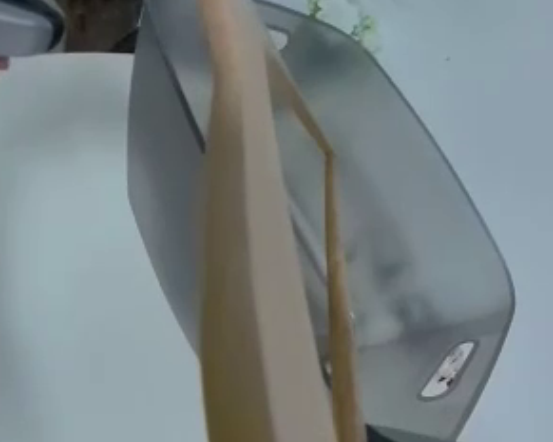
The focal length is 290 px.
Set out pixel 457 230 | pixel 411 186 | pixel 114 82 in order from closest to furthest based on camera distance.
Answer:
1. pixel 457 230
2. pixel 411 186
3. pixel 114 82

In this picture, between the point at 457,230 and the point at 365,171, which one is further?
the point at 365,171

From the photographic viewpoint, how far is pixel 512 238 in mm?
329

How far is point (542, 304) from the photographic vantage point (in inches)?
11.39

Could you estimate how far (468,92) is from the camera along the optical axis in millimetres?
369

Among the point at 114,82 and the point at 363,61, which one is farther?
the point at 114,82

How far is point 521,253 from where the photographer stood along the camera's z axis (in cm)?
31.8

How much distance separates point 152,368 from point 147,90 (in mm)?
256

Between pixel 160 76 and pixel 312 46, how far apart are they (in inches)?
7.91

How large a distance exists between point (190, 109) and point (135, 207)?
18.9 cm

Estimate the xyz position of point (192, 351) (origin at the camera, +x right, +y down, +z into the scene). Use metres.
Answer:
(-0.098, 0.141, 0.301)

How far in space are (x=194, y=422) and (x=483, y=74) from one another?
1.939ft

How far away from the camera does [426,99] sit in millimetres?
427

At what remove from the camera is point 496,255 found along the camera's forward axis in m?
0.244

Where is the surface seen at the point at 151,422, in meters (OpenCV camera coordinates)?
(-0.139, 0.194, 0.246)

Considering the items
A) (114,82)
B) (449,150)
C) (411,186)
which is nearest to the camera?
(411,186)

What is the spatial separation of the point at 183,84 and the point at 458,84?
0.412 meters

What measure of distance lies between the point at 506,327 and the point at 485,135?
0.978 feet

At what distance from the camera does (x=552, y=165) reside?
278mm

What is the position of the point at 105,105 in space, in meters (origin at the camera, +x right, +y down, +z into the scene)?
(-0.258, -0.178, 0.421)

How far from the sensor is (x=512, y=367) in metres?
0.322

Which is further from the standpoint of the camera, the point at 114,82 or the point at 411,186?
the point at 114,82

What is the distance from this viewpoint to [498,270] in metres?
0.239
